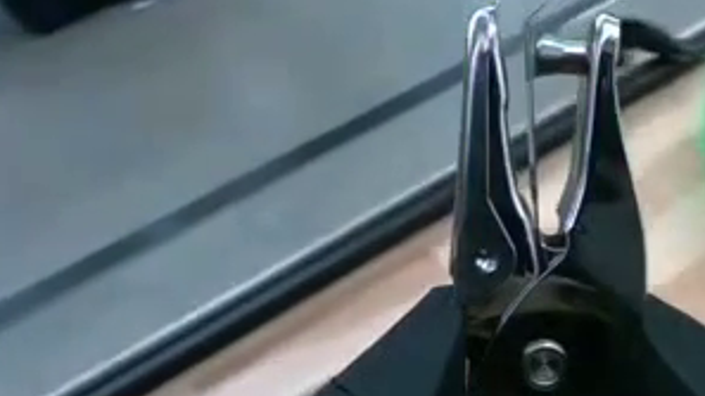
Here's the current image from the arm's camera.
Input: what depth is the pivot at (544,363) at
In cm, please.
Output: 9.3 centimeters
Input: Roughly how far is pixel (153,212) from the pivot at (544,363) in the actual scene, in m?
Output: 1.847 meters
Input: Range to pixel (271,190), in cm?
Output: 185.4 centimeters
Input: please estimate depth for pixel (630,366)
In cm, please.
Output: 9.1 centimeters
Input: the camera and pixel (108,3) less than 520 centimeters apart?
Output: yep
